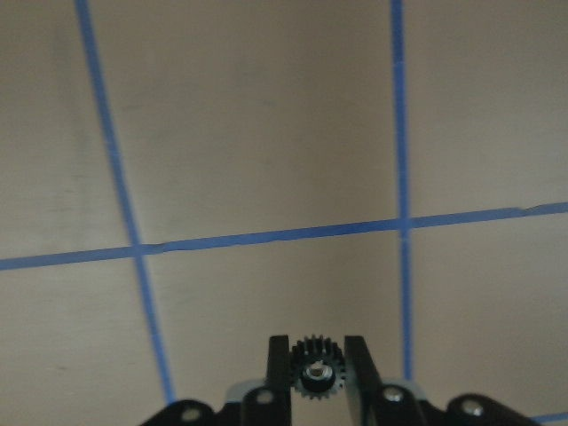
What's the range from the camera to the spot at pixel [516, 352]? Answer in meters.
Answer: 0.418 meters
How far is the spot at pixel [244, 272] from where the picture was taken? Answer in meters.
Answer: 0.375 meters
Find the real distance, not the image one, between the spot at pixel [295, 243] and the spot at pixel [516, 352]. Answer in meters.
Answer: 0.257 meters
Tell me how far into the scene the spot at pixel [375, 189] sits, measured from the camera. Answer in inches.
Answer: 14.2 inches
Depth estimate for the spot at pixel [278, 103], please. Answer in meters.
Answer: 0.335 meters
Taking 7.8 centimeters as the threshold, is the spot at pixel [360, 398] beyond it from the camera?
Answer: yes
